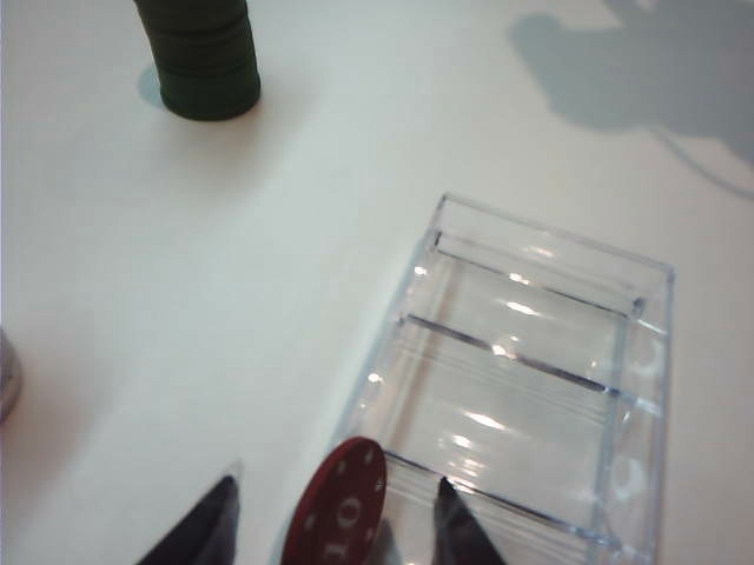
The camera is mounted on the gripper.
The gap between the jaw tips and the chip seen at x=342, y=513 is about 0.9 in.
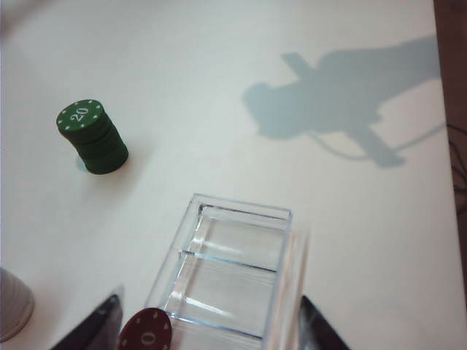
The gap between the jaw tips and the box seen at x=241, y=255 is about 5.7 in.
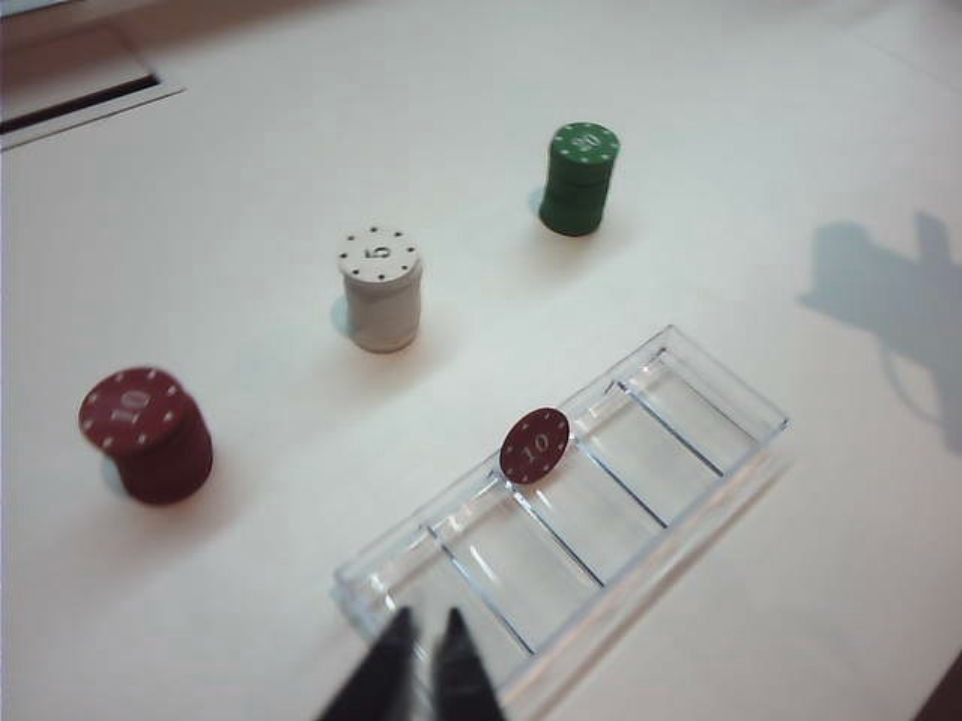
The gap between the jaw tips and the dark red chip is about 8.5 in.
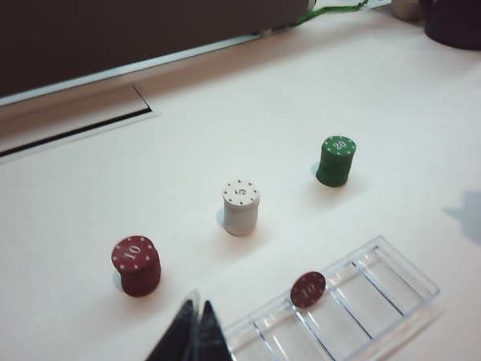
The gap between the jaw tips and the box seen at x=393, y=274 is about 13.4 in.
